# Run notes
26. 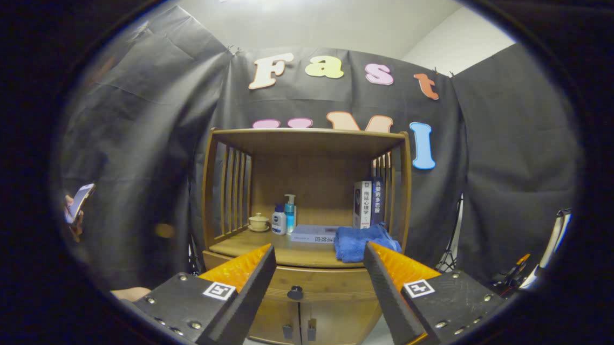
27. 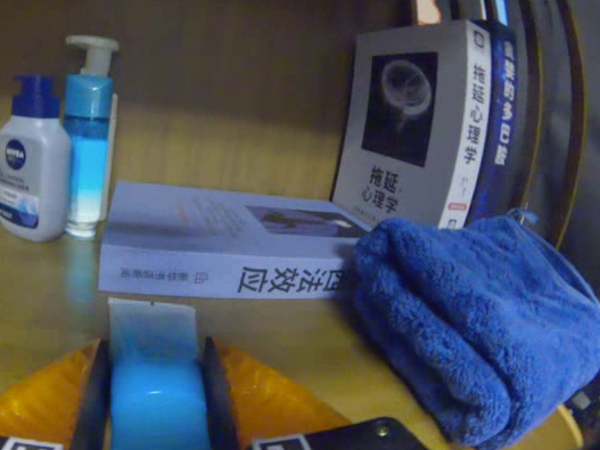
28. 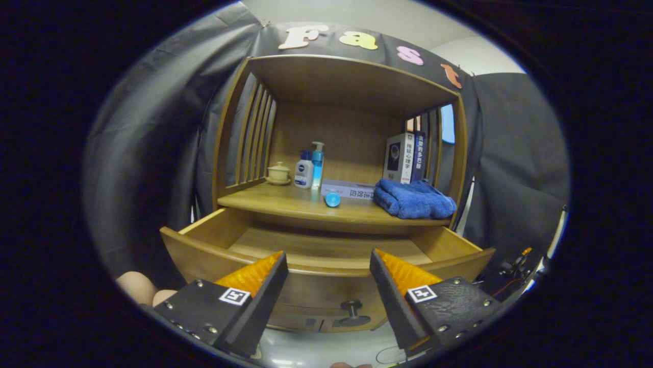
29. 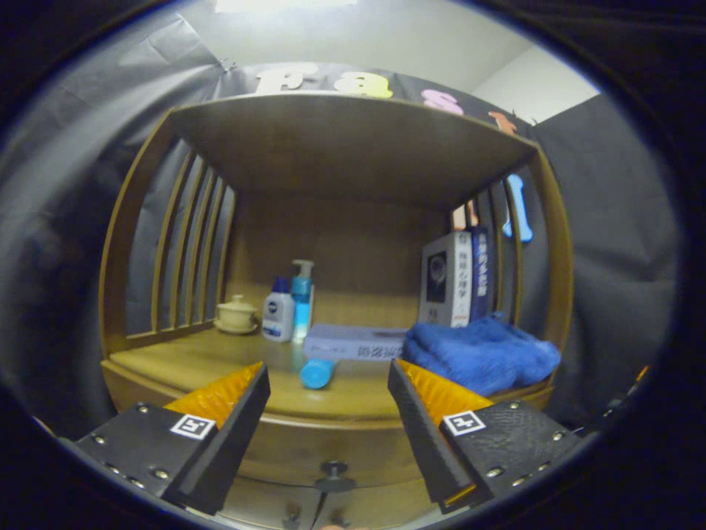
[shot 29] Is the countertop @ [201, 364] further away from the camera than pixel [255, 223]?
No
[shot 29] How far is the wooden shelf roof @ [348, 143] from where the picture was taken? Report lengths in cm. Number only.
35
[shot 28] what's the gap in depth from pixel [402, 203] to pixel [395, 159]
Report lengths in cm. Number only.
23
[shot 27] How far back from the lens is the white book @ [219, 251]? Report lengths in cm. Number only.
22
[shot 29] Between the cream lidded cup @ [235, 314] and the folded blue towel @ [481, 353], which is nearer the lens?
folded blue towel
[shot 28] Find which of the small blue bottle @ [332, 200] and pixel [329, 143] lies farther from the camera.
pixel [329, 143]
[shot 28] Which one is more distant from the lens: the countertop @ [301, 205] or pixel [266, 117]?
pixel [266, 117]
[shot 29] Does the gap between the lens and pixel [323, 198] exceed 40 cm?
Yes
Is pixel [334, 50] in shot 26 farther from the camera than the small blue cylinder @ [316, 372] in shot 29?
Yes
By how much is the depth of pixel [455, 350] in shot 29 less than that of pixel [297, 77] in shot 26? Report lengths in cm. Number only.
104
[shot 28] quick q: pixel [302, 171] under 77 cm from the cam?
Yes
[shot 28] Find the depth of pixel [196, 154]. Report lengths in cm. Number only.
61
